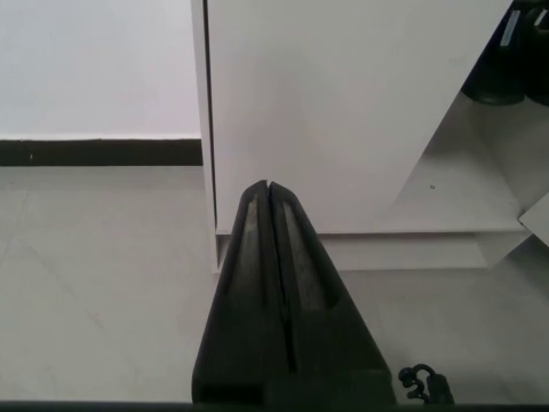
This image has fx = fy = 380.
Q1. what is distance of the spot at pixel (463, 145) to the camera
(a) 28.0 centimeters
(b) 58.3 centimeters
A1. b

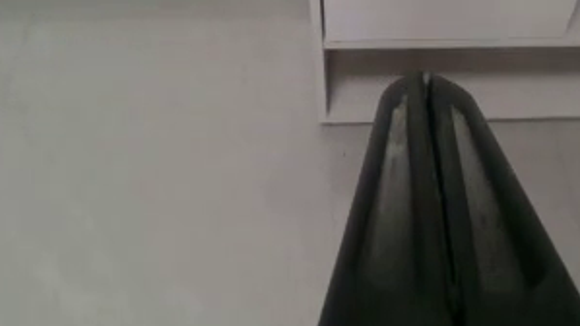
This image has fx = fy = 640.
Q2. what is distance of the spot at pixel (111, 53) to the camera
(a) 47.8 centimeters
(b) 69.7 centimeters
(c) 32.7 centimeters
A2. b

